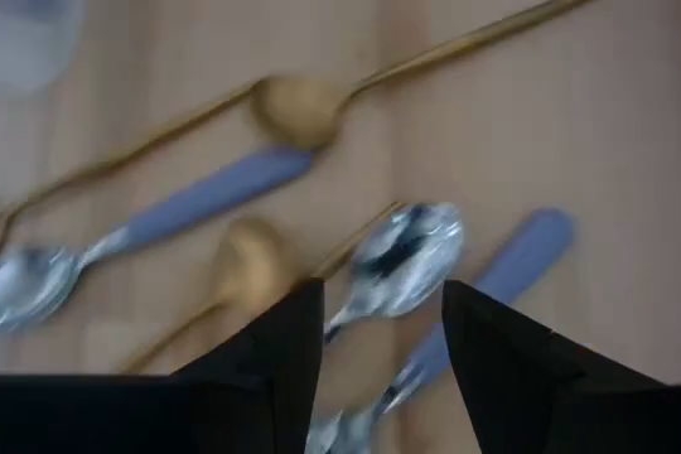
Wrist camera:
From the camera's perspective, should a hand pushing the slim handle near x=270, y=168 sideways away from the gripper start on its left or right side?

Right

Would it be wrong to say the gripper is to the right of the slim handle in the wrist camera image?

No

